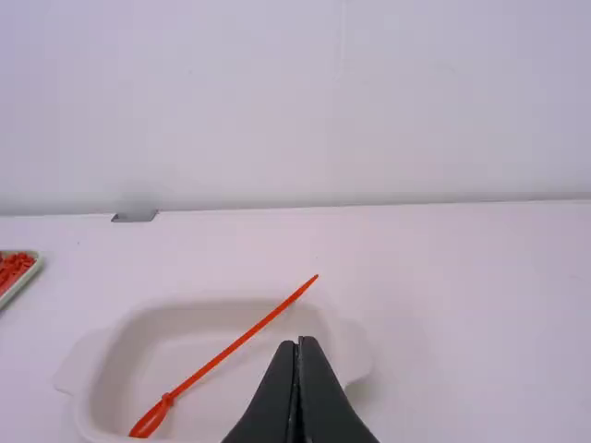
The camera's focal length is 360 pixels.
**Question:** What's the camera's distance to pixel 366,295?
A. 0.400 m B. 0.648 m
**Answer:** A.

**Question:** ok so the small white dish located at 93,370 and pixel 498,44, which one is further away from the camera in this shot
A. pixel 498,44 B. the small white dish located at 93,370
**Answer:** A.

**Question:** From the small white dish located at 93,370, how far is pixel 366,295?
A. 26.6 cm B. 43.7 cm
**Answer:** A.

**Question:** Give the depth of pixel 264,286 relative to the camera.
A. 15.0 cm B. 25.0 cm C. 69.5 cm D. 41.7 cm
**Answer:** D.

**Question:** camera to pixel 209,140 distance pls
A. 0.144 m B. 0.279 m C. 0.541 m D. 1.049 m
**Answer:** C.

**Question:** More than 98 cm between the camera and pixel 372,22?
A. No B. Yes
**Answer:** A.

